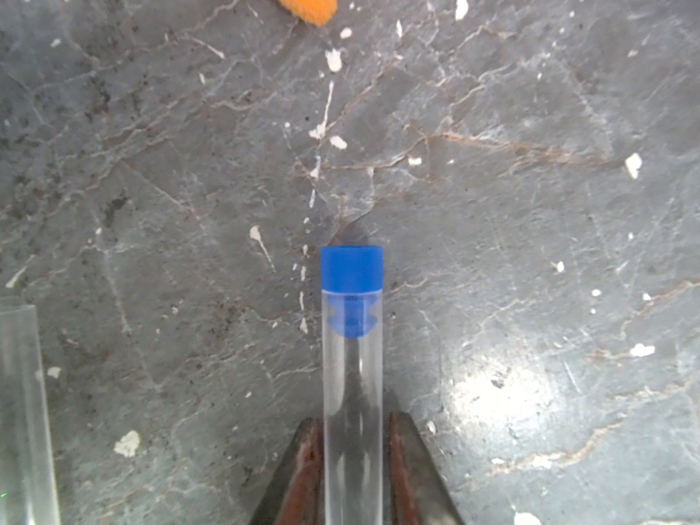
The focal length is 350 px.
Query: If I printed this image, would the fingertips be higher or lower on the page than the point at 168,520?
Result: The fingertips are higher in the image.
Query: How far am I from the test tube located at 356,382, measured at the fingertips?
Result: The gap is 1.7 cm.
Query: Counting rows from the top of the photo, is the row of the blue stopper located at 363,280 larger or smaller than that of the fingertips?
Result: The row number is smaller for the blue stopper located at 363,280.
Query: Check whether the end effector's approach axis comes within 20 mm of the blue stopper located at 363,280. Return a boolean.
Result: false
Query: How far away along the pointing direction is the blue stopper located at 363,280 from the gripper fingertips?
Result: 1.0 cm in the pointing direction.
